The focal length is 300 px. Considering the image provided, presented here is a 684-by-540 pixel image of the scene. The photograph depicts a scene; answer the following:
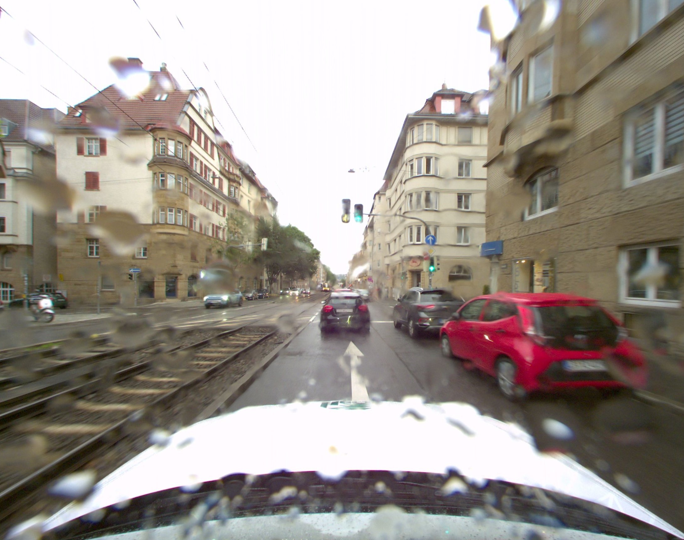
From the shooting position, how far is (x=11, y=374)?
5.65 metres

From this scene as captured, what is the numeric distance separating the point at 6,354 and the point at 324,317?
7827 mm

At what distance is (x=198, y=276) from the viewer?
34.1 metres

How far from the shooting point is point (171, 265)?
96.4ft

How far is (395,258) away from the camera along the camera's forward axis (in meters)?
38.4

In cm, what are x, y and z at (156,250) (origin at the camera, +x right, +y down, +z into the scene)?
(-1798, -176, 2937)

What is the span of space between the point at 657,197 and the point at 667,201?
8.8 inches

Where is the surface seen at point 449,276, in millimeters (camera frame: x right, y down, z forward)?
(12045, 806, 33980)

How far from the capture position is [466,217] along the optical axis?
29.4 m

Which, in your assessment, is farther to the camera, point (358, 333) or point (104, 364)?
point (358, 333)

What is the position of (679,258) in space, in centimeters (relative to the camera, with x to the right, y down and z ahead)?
(667, -21, 602)

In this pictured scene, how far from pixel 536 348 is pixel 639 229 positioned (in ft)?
18.4

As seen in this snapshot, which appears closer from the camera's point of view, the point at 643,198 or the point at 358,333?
the point at 643,198

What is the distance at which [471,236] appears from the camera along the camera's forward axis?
29.5m

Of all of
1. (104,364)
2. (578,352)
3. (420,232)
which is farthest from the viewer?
(420,232)

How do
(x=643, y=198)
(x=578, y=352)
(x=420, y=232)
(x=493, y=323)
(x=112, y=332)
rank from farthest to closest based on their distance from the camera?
(x=420, y=232) > (x=112, y=332) > (x=643, y=198) > (x=493, y=323) > (x=578, y=352)

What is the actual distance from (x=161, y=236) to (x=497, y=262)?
28.8 metres

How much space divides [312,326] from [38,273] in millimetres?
34723

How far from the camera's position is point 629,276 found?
750cm

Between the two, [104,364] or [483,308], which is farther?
[104,364]

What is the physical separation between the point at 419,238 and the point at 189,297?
26.0 metres

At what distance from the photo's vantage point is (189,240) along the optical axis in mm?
32114

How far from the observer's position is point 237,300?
25.0 m
